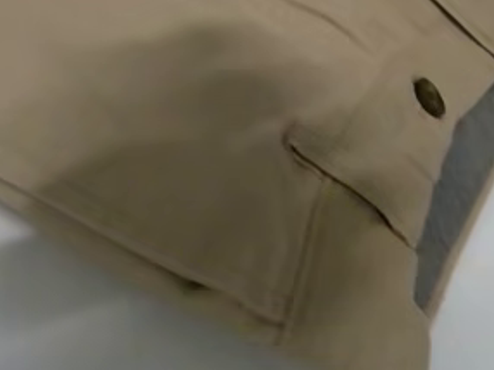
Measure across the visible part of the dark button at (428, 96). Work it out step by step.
Physical span ~ 1.9 cm
Opposite edges: (419, 78), (439, 118)
Span in the image = sqrt((439 - 419)**2 + (118 - 78)**2) = 45 px
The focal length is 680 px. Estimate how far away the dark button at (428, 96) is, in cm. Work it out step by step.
Depth = focal length * physical span / span in the image = 680 * 1.9 / 45 = 28.7 cm
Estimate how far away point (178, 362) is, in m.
0.167
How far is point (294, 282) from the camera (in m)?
0.182
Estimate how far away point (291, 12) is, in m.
0.271
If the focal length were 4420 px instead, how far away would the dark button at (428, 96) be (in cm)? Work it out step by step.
Depth = focal length * physical span / span in the image = 4420 * 1.9 / 45 = 186.6 cm
